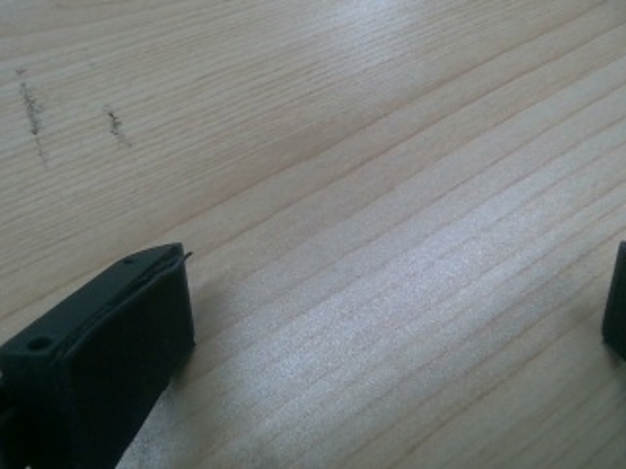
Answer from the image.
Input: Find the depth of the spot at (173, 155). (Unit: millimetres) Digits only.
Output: 124
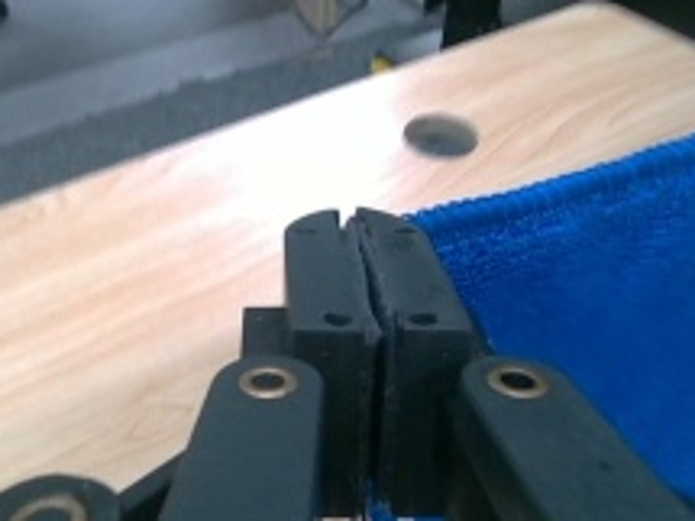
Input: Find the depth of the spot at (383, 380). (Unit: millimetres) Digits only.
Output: 83
